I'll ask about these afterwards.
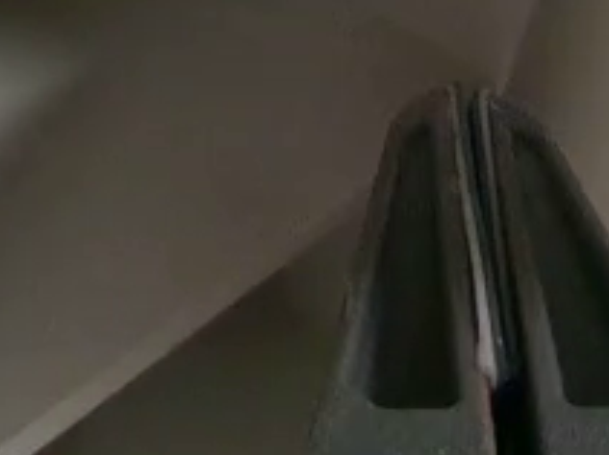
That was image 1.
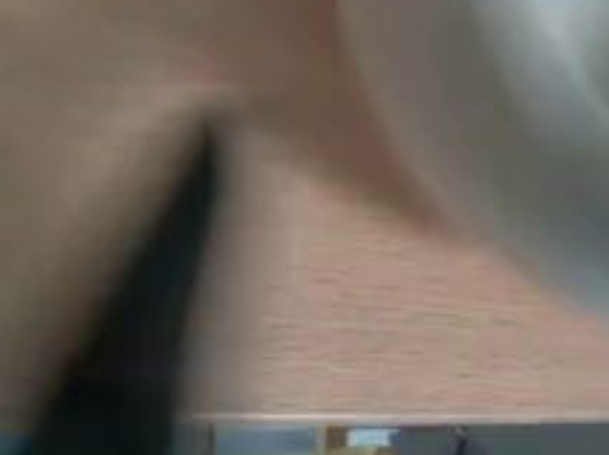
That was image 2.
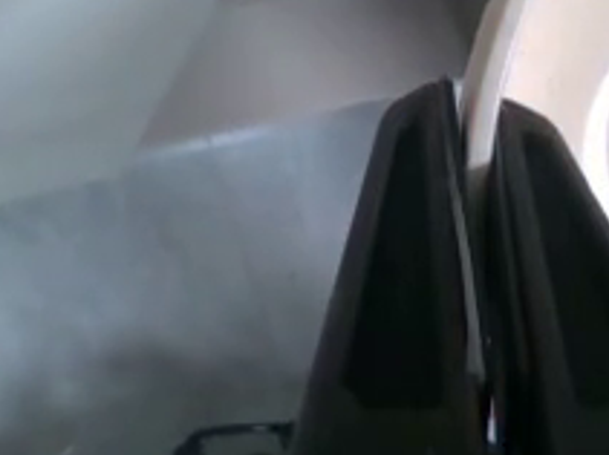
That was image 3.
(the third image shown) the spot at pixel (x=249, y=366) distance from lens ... 93.1 cm
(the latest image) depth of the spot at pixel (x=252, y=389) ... 93.0 cm
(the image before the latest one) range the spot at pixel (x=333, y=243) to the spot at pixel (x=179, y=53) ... 3.8 cm
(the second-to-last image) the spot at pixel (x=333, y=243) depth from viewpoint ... 15.1 cm
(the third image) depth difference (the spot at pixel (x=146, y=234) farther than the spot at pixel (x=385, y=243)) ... 81.0 cm
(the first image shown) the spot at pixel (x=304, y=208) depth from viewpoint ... 42.3 cm
